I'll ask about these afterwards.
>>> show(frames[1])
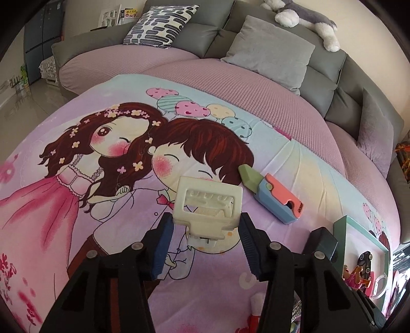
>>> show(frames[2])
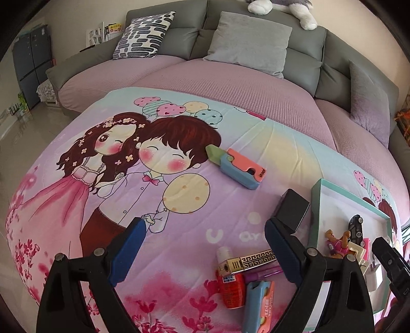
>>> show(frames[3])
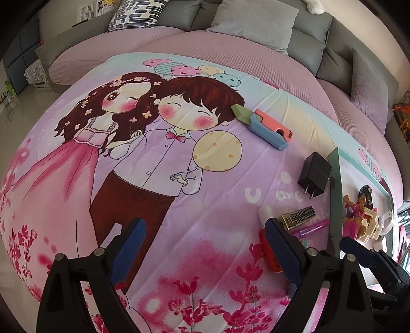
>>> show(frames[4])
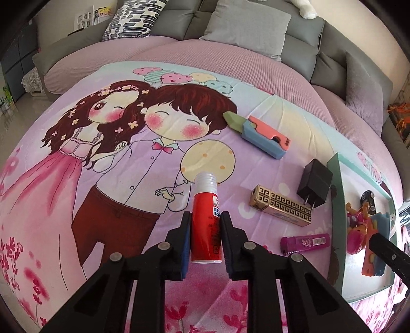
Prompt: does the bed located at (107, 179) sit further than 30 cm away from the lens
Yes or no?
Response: No.

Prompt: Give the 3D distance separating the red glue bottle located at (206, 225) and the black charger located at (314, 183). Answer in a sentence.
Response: The 3D distance between the red glue bottle located at (206, 225) and the black charger located at (314, 183) comes to 15.0 cm.

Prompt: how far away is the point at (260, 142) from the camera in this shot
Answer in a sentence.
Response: From the viewpoint of this photo, the point at (260, 142) is 19.3 cm away.

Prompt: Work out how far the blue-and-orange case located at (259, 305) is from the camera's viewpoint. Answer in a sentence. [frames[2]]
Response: The depth of the blue-and-orange case located at (259, 305) is 11.3 cm.

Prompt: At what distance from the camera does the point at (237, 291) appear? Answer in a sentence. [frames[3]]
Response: The z-distance from the camera to the point at (237, 291) is 12.5 cm.

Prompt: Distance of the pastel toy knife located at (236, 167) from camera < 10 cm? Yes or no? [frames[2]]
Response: No.

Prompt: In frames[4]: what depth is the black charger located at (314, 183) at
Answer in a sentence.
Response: The distance between the lens and the black charger located at (314, 183) is 16.2 cm.

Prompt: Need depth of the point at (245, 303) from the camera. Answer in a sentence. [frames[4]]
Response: The point at (245, 303) appears at a camera distance of 10.6 cm.

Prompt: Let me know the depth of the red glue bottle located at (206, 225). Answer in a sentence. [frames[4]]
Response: The estimated depth of the red glue bottle located at (206, 225) from the camera is 10.4 cm.

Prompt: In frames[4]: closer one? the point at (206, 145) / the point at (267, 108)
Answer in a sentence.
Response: Of the two, the point at (206, 145) and the point at (267, 108), the one nearest the camera is the point at (206, 145).

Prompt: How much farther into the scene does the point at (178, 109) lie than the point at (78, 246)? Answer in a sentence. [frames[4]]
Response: Taking the point at (78, 246) as the reference, the point at (178, 109) is farther away by 10.9 cm.

